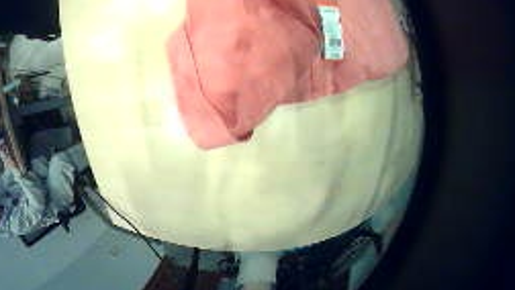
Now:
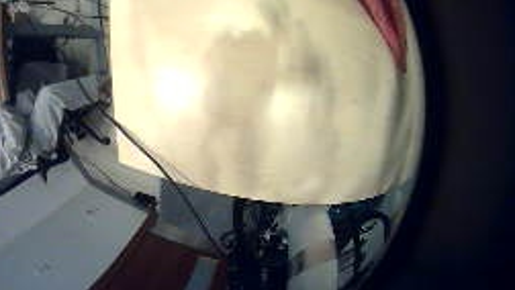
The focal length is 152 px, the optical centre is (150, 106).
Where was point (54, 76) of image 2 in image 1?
[62, 141]
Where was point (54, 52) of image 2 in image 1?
[59, 116]
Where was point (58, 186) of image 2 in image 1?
[80, 234]
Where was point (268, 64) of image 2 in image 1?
[177, 180]
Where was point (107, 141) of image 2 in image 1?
hidden
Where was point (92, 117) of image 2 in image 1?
hidden
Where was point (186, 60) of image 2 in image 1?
[131, 175]
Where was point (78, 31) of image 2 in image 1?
hidden
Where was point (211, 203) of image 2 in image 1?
hidden
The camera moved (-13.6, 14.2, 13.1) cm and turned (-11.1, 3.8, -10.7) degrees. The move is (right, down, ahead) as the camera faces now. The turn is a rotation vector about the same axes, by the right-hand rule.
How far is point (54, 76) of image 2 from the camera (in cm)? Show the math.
Same point in image 1: (62, 141)
Lens distortion: too large to triangulate
Estimated depth ≈ 104.8 cm
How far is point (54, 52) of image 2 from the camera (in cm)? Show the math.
Same point in image 1: (59, 116)
Lens distortion: too large to triangulate
Estimated depth ≈ 150.0 cm
